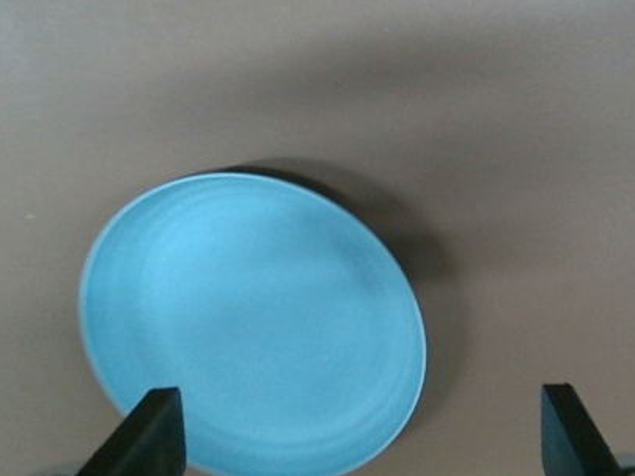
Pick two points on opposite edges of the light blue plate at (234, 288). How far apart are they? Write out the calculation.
Actual size ≈ 20.4 cm
Edges: (113, 219), (396, 433)
Size in pixels = √((396 − 113)² + (433 − 219)²) = 355 px
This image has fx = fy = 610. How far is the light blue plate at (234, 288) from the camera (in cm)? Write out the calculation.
Distance from the camera = focal length × actual size / size in pixels = 610 × 20.4 / 355 = 35.1 cm
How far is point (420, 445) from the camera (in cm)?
37.4
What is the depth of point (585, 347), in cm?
34.0
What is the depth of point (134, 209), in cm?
34.0
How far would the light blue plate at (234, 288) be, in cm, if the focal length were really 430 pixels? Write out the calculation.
Distance from the camera = focal length × actual size / size in pixels = 430 × 20.4 / 355 = 24.7 cm
